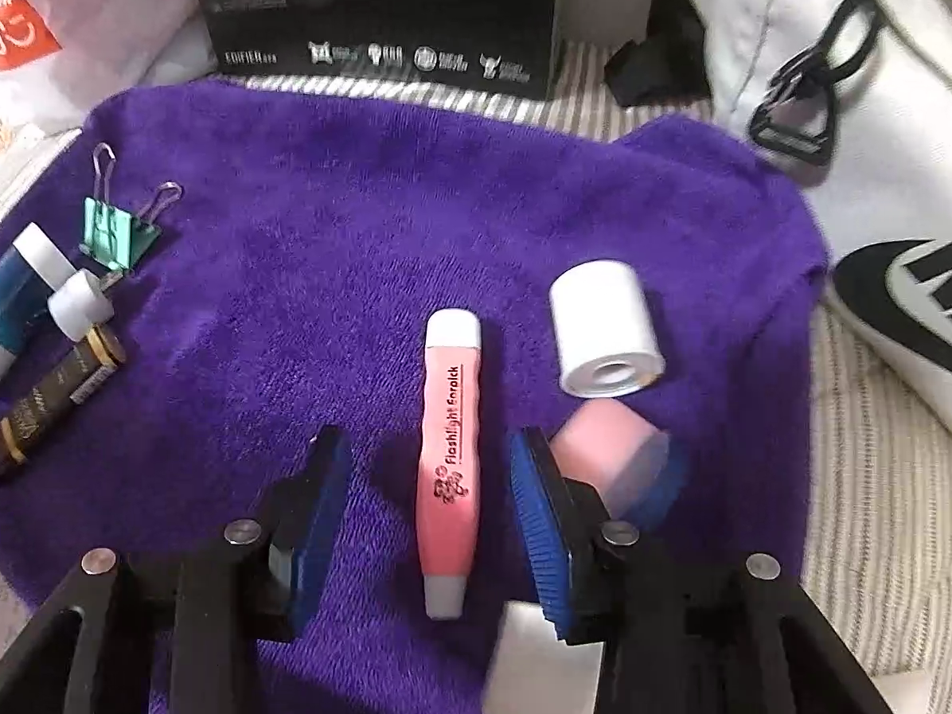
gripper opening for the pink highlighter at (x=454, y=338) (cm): 1.5
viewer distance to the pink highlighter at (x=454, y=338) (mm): 142
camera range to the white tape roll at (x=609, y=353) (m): 0.121
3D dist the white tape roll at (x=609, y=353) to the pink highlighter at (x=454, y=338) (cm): 4.5
